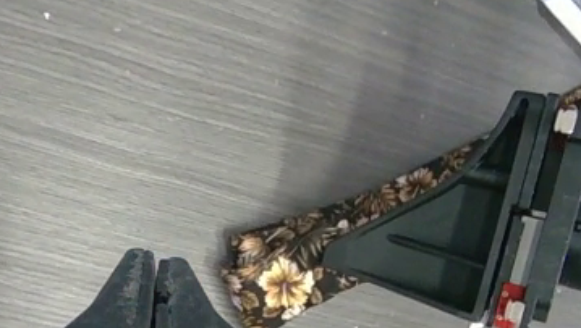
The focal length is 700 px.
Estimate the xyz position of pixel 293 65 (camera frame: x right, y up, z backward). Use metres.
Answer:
(0.000, 0.054, -0.396)

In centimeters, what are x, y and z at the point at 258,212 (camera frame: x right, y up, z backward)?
(-1.9, -2.6, -38.1)

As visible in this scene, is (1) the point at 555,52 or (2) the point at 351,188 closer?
(2) the point at 351,188

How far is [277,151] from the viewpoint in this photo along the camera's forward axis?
389 millimetres

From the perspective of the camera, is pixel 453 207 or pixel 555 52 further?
pixel 555 52

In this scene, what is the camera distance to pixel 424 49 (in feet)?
1.435

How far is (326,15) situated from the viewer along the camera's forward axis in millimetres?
408

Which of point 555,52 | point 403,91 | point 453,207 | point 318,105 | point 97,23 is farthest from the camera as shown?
point 555,52

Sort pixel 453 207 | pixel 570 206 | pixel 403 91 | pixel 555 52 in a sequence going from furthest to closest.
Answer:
pixel 555 52, pixel 403 91, pixel 453 207, pixel 570 206

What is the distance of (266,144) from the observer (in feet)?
1.265

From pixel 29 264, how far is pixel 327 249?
146 mm

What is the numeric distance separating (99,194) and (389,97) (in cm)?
18.0

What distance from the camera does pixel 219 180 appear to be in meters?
0.372

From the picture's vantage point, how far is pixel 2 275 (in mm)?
317

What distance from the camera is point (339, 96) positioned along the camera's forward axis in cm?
40.8

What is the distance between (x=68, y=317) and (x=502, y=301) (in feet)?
0.647

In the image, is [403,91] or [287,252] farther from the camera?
[403,91]

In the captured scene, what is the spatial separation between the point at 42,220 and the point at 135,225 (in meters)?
0.047

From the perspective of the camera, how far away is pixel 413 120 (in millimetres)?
430

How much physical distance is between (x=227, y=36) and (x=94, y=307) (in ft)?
0.940

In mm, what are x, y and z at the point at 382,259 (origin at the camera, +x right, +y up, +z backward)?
(42, -45, -339)

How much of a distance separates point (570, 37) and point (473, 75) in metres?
0.133

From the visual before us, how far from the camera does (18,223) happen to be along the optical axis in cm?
32.2
